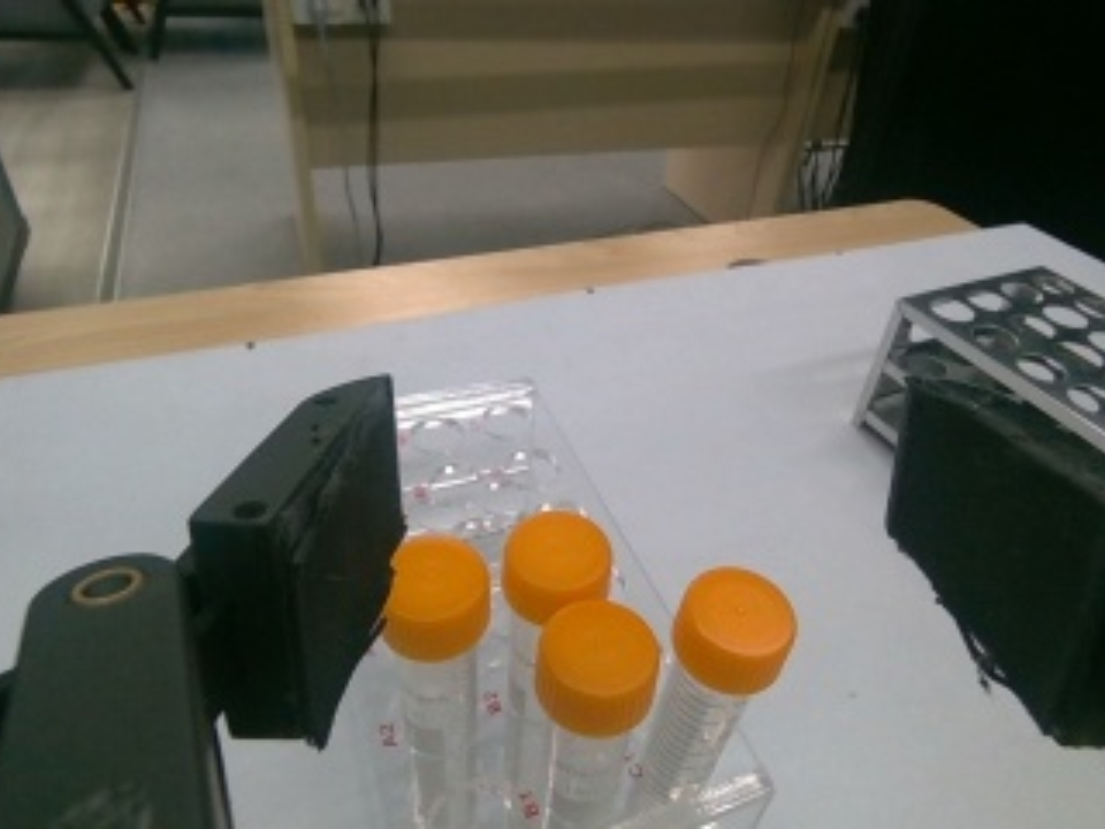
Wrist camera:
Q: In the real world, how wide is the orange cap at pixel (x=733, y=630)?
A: 2.0 centimeters
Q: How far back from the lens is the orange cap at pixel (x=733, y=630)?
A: 13.2 centimeters
